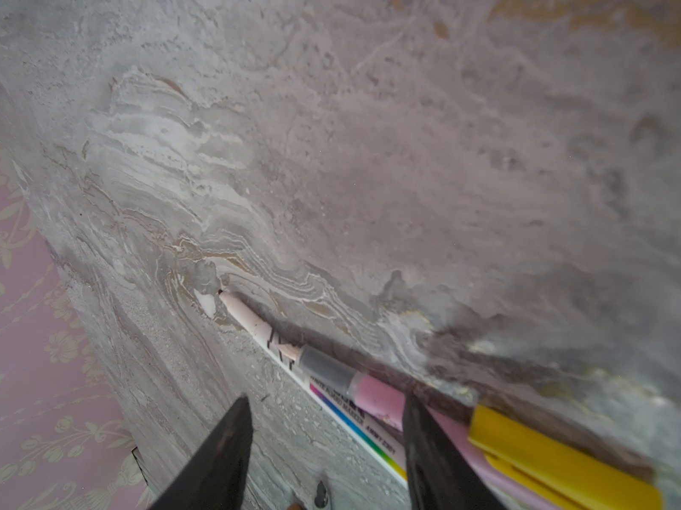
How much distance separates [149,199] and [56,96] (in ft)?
0.395

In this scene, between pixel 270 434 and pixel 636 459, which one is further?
pixel 270 434

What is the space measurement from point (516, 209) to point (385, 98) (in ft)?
0.145

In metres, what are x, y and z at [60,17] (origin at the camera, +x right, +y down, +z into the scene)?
(-0.167, -0.133, 0.158)

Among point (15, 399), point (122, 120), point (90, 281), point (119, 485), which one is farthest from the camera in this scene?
point (119, 485)

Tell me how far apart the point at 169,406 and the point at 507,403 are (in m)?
0.330

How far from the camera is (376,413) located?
11.0cm

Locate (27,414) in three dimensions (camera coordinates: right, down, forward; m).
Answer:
(-0.484, 0.230, 0.419)

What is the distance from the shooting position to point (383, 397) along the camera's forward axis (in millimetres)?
110

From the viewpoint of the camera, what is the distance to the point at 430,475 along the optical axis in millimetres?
73

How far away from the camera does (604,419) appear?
8.1cm

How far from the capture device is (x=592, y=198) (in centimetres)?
6.6

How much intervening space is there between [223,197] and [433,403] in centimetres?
12.1

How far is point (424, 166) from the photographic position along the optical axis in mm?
82

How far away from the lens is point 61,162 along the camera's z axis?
0.236 metres

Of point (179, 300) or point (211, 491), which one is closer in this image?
point (211, 491)

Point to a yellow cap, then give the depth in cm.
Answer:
(554,459), 8.4 cm

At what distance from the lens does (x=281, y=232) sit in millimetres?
121
